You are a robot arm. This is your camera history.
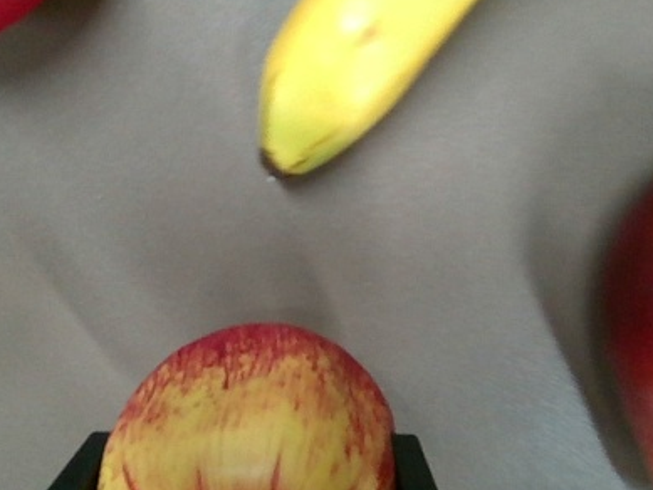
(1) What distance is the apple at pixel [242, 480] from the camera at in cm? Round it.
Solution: 12 centimeters
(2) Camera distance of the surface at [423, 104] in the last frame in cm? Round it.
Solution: 19 centimeters
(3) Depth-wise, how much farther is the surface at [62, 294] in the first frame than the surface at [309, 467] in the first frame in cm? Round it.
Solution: 8 centimeters
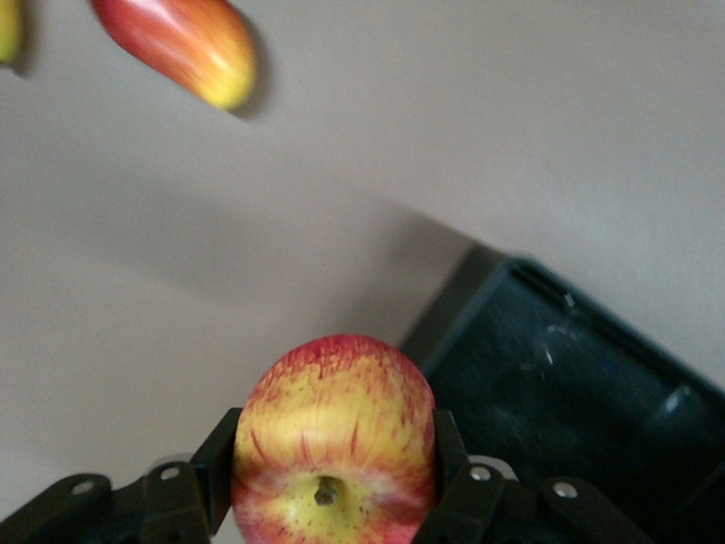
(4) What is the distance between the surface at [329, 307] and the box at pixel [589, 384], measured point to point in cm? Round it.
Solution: 23 centimeters
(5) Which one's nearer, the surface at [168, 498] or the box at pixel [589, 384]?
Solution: The surface at [168, 498]
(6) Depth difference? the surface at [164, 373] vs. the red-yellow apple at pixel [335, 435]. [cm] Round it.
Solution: 26 centimeters
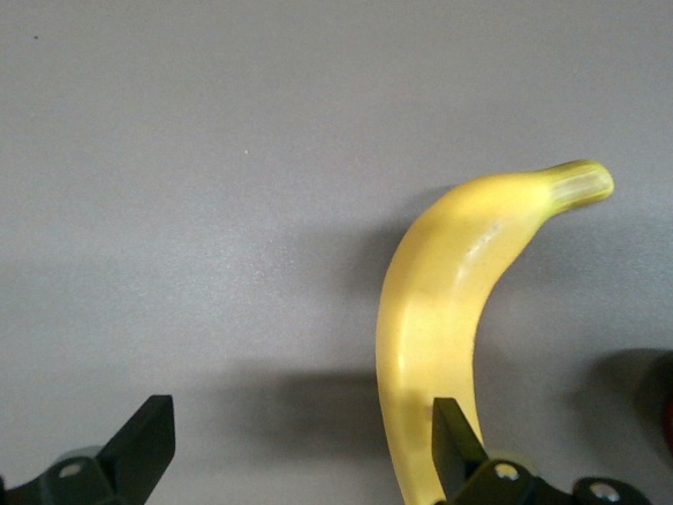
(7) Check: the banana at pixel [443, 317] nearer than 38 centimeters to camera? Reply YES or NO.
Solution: YES
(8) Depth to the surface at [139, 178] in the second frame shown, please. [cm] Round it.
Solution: 34 centimeters
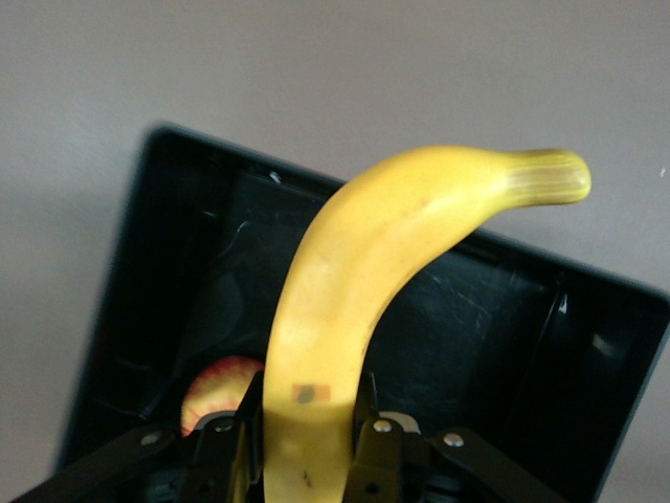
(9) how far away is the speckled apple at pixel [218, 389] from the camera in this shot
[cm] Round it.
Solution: 27 centimeters
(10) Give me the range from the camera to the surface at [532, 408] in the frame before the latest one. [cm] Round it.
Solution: 19 centimeters
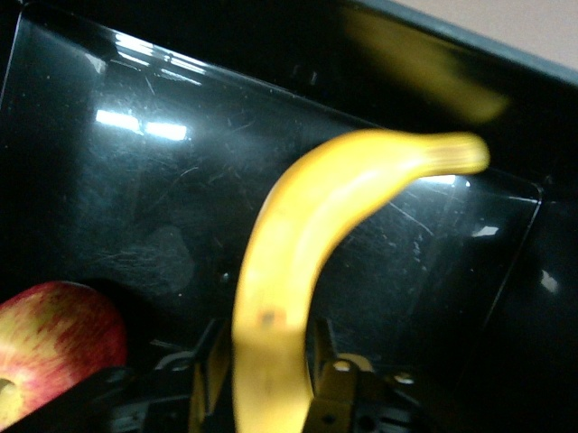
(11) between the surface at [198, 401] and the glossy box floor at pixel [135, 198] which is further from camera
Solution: The glossy box floor at pixel [135, 198]
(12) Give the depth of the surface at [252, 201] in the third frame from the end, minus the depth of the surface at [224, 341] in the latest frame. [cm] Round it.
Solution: 5 centimeters
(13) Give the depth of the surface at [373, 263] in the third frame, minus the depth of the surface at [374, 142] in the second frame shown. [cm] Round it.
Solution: -13 centimeters
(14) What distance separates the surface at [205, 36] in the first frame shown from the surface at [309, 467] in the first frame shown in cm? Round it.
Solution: 13 centimeters
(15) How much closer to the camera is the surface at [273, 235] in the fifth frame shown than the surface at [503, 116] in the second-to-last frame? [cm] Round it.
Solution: 19 centimeters
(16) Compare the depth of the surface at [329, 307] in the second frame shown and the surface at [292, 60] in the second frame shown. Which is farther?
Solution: The surface at [329, 307] in the second frame shown
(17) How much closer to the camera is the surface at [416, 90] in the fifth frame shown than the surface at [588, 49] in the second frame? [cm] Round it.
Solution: 17 centimeters
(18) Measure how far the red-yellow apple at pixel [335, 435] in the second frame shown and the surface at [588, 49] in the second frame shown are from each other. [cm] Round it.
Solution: 32 centimeters
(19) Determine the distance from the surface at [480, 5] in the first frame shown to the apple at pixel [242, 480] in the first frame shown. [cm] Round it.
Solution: 14 centimeters
